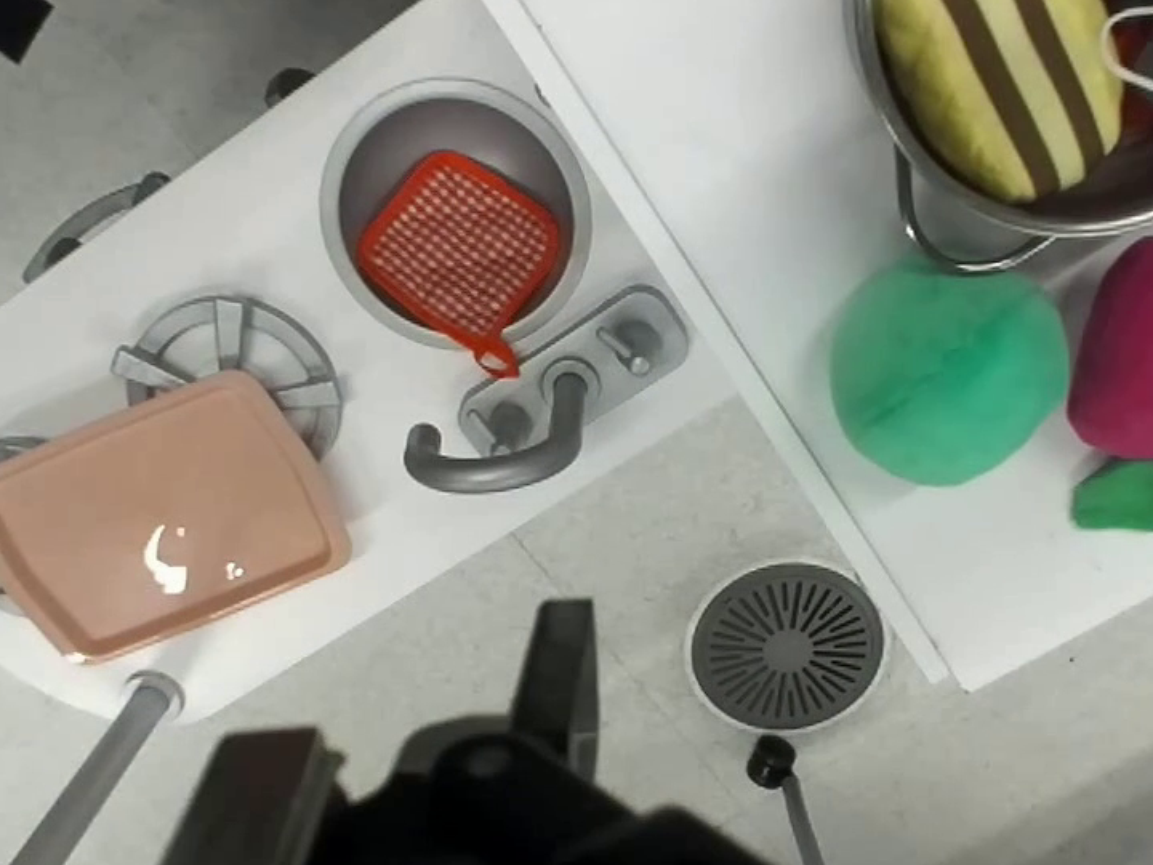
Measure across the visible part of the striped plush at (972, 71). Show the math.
Actual size ≈ 5.4 cm
Endpoints: (891, 71), (1108, 71)
Size in pixels = 1108 - 891 = 217 px
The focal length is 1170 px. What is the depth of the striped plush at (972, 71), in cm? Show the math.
Distance from the camera = focal length · actual size / size in pixels = 1170 · 5.4 / 217 = 29.1 cm
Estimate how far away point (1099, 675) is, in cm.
140.6
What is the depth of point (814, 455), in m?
0.387
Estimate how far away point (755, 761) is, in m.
1.390
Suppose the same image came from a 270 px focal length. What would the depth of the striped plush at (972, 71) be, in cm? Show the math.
Distance from the camera = focal length · actual size / size in pixels = 270 · 5.4 / 217 = 6.7 cm
